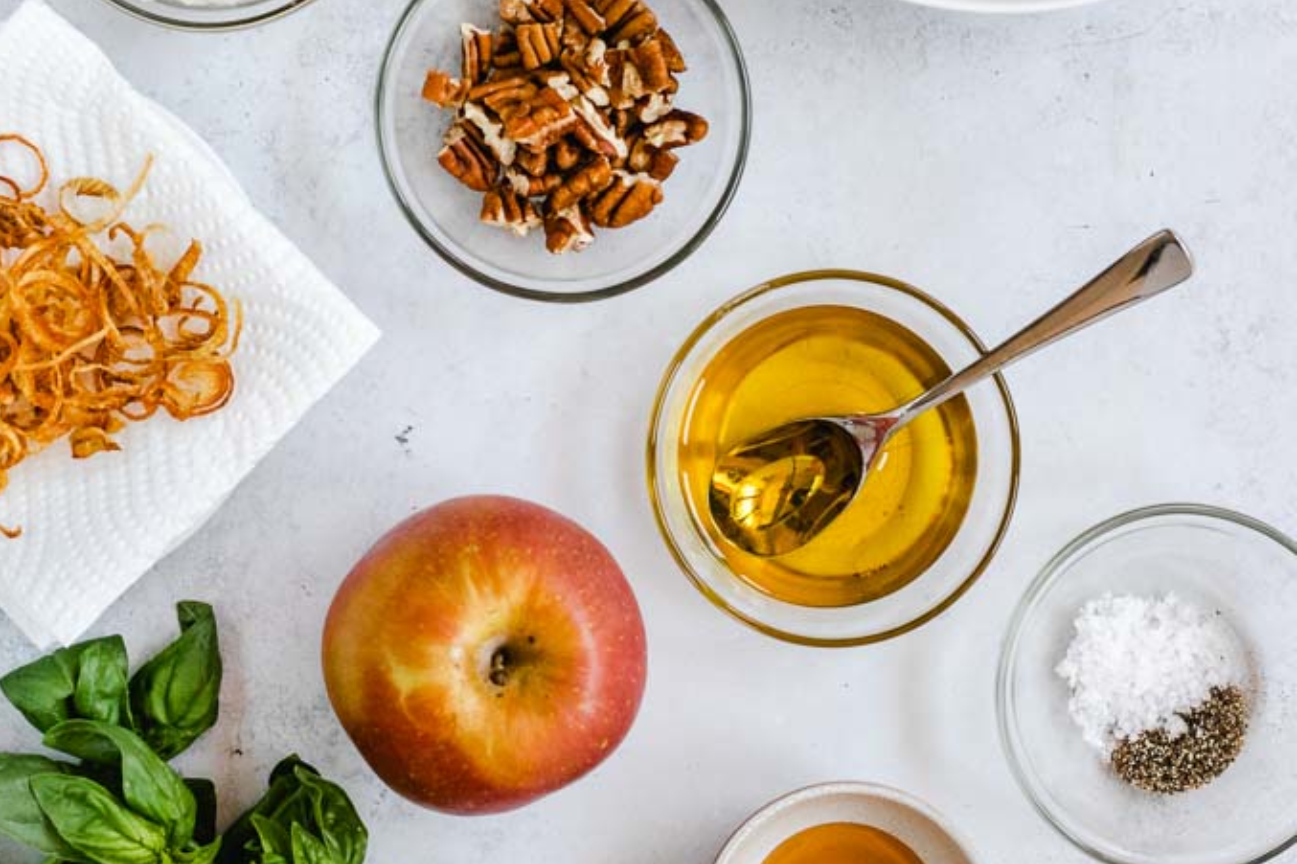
How far into the scene is the metal spoon, counting from the camera?
Answer: 66.6 centimeters.
So how far away from us is the glass bowl of pecans at [564, 113] in this picture?
Answer: 66.1 centimeters.
Checking: how far is the surface at [968, 851] from my camera right now?
Answer: 66.9 centimeters.
does the red apple exceed 40 centimeters in distance from the camera
Return a boolean.
Answer: True
Depth to the glass bowl of honey at [901, 493], please.
Answer: 68.2 centimeters.
If I'm looking through this camera, how far away is the surface at [39, 133]?
Answer: 67.2 centimeters.
What is the true 3D distance from the glass bowl of pecans at [564, 113] to the metal spoon at [847, 445]?
Answer: 10.6 centimeters.
I need to know: is the surface at [401, 485] over 30 centimeters from the camera? Return a boolean.
Answer: True
